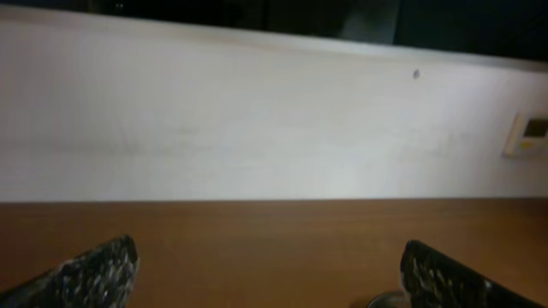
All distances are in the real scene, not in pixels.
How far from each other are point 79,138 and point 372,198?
709mm

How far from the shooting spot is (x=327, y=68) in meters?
0.616

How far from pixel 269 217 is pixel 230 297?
9.11 inches

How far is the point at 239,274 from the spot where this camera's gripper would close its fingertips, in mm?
391

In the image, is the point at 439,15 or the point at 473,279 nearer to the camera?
the point at 473,279

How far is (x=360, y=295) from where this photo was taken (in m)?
0.428

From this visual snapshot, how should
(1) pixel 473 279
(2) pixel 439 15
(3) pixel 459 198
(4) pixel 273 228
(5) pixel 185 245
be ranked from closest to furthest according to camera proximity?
(1) pixel 473 279, (5) pixel 185 245, (4) pixel 273 228, (2) pixel 439 15, (3) pixel 459 198

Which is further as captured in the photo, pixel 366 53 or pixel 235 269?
pixel 366 53

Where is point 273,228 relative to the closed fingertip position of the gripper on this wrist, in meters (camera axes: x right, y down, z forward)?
(-0.001, 0.121, 0.482)

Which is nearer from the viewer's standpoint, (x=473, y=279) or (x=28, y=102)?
(x=473, y=279)

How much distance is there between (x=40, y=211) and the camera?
1.830ft

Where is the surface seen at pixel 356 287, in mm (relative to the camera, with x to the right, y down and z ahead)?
(132, 214, 443)

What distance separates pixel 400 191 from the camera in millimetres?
767

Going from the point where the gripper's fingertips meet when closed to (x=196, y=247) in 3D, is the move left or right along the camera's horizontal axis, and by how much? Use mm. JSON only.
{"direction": "left", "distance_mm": 140}

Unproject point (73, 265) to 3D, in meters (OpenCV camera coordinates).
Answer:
(-0.050, 0.028, 0.069)

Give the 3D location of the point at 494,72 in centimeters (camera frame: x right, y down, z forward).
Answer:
(56.0, -20.9, 69.9)

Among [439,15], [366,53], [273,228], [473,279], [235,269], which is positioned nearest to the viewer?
[473,279]

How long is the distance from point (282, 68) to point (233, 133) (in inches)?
7.05

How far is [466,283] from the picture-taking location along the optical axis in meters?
0.067

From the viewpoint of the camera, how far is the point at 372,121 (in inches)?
26.79

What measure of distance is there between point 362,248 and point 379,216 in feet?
0.491

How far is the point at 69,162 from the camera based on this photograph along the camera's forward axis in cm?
57.6

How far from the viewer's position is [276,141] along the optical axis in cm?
65.0

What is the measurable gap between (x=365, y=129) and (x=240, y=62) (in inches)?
13.36

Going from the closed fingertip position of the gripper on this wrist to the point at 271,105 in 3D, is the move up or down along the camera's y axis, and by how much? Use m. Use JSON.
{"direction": "up", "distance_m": 0.142}

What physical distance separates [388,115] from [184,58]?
0.487m

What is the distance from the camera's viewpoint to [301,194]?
2.332ft
